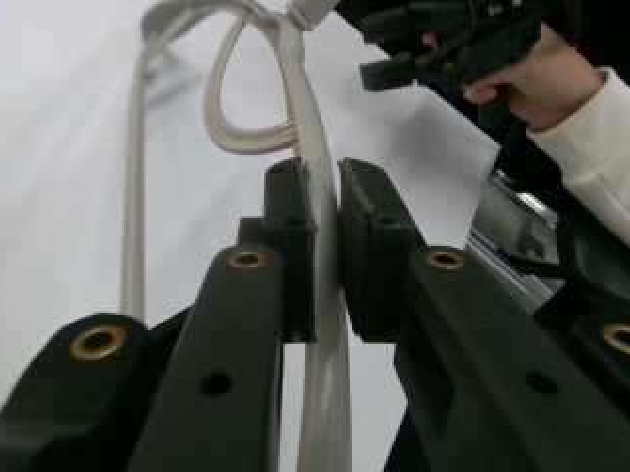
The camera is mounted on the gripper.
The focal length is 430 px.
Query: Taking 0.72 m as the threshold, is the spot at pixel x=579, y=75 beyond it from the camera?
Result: no
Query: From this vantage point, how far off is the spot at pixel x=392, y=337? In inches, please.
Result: about 3.7 in
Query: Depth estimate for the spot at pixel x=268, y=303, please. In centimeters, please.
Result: about 6.8 cm
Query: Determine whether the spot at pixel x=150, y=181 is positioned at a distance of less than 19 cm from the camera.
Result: no
